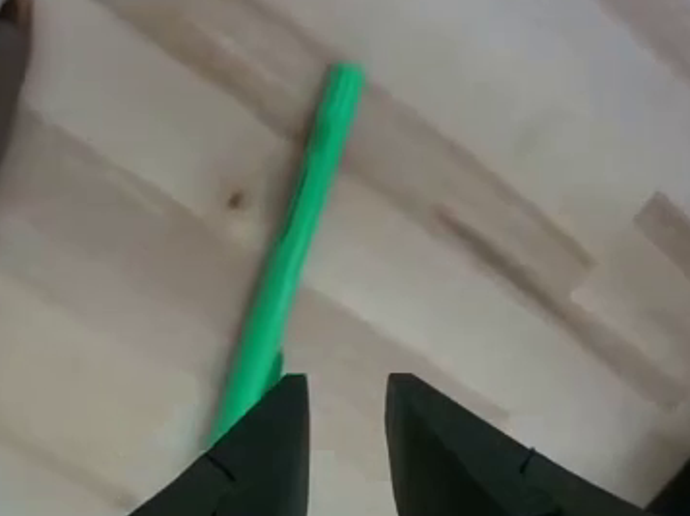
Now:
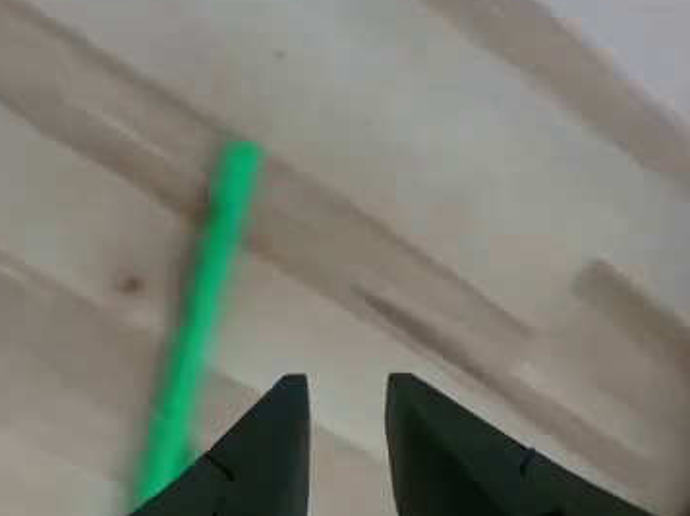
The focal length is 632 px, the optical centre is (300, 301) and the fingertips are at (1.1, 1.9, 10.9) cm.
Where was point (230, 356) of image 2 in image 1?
[317, 271]
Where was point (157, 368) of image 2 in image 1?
[253, 282]
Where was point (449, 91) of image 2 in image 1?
[539, 27]
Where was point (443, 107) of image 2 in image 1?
[532, 42]
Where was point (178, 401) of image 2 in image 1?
[270, 314]
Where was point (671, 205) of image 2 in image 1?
out of view
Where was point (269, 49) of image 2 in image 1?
out of view
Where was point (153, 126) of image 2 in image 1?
[265, 49]
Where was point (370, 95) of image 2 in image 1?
[466, 27]
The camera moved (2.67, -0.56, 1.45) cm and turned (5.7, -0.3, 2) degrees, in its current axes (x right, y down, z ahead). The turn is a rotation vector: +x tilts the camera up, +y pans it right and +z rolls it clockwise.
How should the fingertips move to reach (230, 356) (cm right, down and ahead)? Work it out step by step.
In image 1: (317, 271)
Lens distortion: small
Without the rotation = (317, 271) rotated by (-5.7, 0.3, -2) degrees = (320, 333)
Parallax in x = 320 − 230 = 90 px
Pixels from centre = 320 − 300 = 20 px
Depth = (focal length × move right − pixels from centre × move ahead) ÷ parallax = (632 × 2.67 − 20 × 1.45) ÷ 90 = (1687.44 − 29) ÷ 90 = 1658.44 ÷ 90 = 18.4 cm
Right of the camera = (x − centre x) × depth ÷ focal length = (230 − 300) × 18.4 ÷ 632 = -2.0 cm
Down from the camera = (y − centre y) × depth ÷ focal length = (356 − 301) × 18.4 ÷ 632 = 1.6 cm
Offset = (right, down, depth) − fingertips = (-2.0, 1.6, 18.4) − (1.1, 1.9, 10.9) = (-3.1, -0.3, 7.5) cm
If I closed now, would that point be between the fingertips? no
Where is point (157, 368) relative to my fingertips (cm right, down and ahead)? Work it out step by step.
In image 1: (253, 282)
Lens distortion: small
Without the rotation = (253, 282) rotated by (-5.7, 0.3, -2) degrees = (257, 347)
Parallax in x = 257 − 157 = 100 px
Pixels from centre = 257 − 300 = -43 px
Depth = (focal length × move right − pixels from centre × move ahead) ÷ parallax = (632 × 2.67 − (-43) × 1.45) ÷ 100 = (1687.44 − (-62.35)) ÷ 100 = 1749.79 ÷ 100 = 17.5 cm
Right of the camera = (x − centre x) × depth ÷ focal length = (157 − 300) × 17.5 ÷ 632 = -4.0 cm
Down from the camera = (y − centre y) × depth ÷ focal length = (368 − 301) × 17.5 ÷ 632 = 1.9 cm
Offset = (right, down, depth) − fingertips = (-4.0, 1.9, 17.5) − (1.1, 1.9, 10.9) = (-5.1, 0.0, 6.6) cm
If I closed now, would that point be between the fingertips? no
